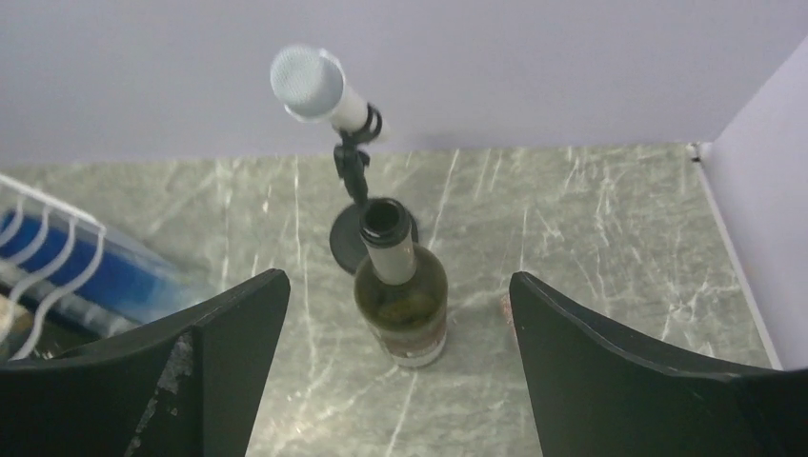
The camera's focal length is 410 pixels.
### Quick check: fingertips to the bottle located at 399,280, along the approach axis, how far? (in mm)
Roughly 70 mm ahead of the tips.

